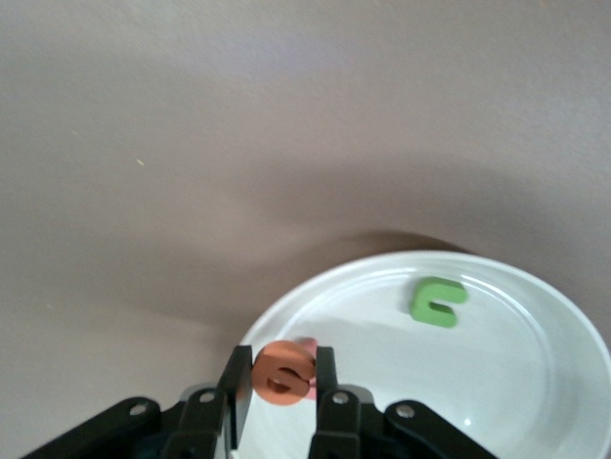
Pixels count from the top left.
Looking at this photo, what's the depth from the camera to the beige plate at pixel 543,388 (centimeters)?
~20.1 cm
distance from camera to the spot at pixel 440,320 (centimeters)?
~19.0 cm
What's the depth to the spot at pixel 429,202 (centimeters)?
~18.3 cm
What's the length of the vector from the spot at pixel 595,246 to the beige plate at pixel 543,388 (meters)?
~0.081 m
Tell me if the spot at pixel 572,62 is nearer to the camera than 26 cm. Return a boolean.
true
